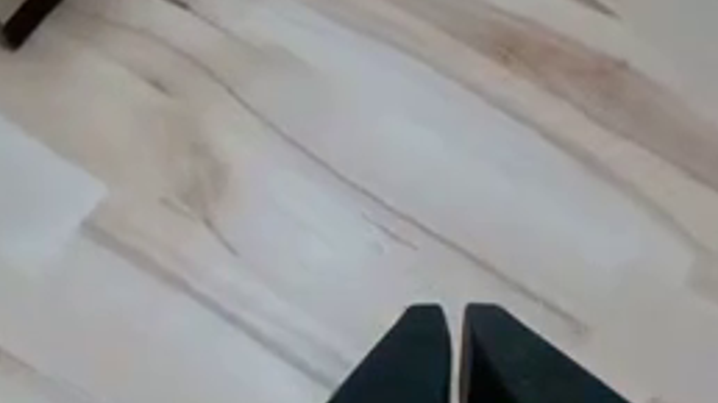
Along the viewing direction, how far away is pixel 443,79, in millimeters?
374 millimeters.

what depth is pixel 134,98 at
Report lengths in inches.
14.3 inches from the camera.

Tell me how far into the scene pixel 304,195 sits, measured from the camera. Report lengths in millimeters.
Roughly 354 millimeters.

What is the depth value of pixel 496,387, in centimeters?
8.3 centimeters from the camera.

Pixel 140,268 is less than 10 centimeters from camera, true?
no

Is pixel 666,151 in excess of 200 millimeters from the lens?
yes

